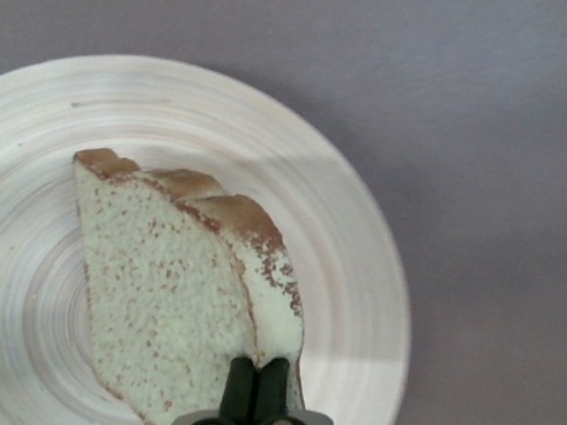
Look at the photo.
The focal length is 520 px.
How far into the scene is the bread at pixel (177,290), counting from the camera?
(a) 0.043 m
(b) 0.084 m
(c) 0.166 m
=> (c)
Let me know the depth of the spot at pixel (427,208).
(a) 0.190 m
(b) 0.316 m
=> (b)
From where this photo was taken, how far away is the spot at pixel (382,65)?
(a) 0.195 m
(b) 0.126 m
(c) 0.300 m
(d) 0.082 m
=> (c)
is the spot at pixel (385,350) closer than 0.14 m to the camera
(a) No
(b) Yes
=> (a)
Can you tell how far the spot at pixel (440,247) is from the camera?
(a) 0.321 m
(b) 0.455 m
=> (a)
